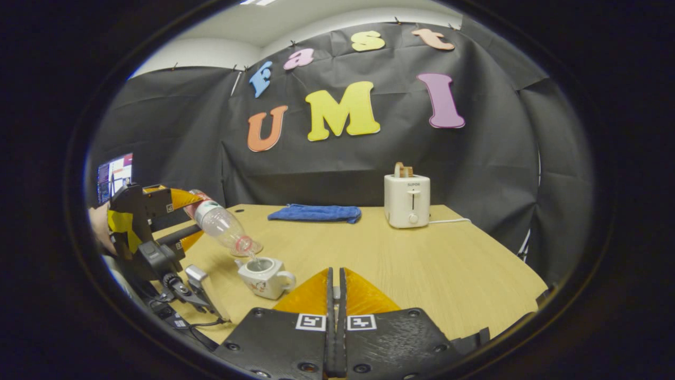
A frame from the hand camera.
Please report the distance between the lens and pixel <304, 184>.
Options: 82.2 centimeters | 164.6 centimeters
82.2 centimeters
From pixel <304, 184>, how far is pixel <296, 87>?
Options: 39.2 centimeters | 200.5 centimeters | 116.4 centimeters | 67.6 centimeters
67.6 centimeters
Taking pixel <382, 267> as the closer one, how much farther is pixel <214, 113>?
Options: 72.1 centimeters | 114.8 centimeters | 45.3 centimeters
72.1 centimeters
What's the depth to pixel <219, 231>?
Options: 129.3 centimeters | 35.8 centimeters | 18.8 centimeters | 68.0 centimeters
18.8 centimeters
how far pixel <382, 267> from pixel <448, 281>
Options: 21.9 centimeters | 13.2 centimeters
13.2 centimeters
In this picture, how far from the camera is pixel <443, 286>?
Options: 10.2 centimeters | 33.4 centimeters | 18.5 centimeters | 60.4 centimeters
18.5 centimeters
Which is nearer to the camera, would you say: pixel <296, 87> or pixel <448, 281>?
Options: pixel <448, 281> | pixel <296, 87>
pixel <448, 281>
